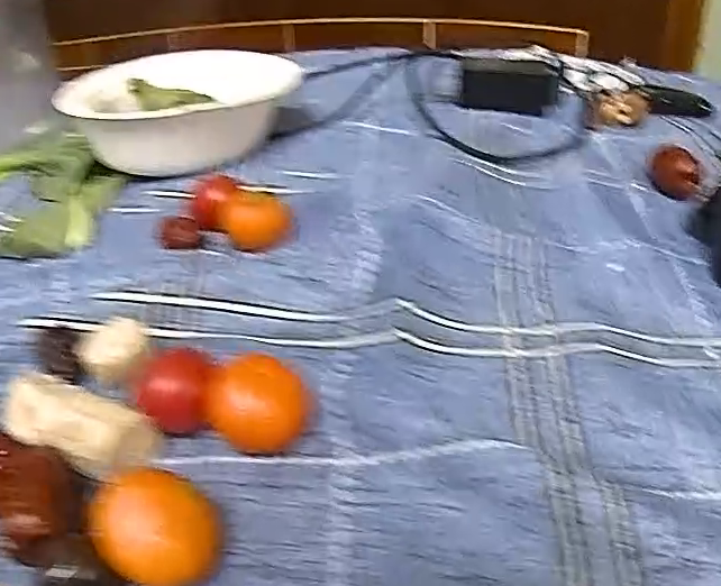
Prompt: Looking at this photo, what's the depth of the point at (206,550)? Roughly is fine.
Response: Close to 0.18 metres.

Prompt: whats closer to the camera the point at (654,524) or the point at (62,298)
Response: Pretty sure it's the point at (654,524).

Prompt: How far is the point at (218,452) from where the picture was taken? Roughly is fine.
Response: I'd say 0.23 metres.

